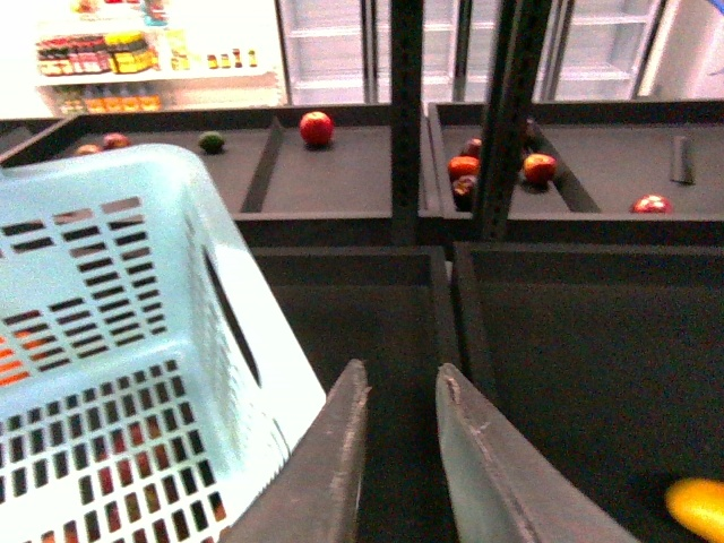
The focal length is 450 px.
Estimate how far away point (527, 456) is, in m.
0.070
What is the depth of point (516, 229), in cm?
81.4
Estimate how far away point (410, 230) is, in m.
0.811
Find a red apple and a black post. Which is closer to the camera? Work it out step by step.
Red apple: pixel (315, 125), depth ~ 127.9 cm
Black post: pixel (403, 104), depth ~ 69.1 cm
Depths: 69.1 < 127.9
Closer to the camera: black post
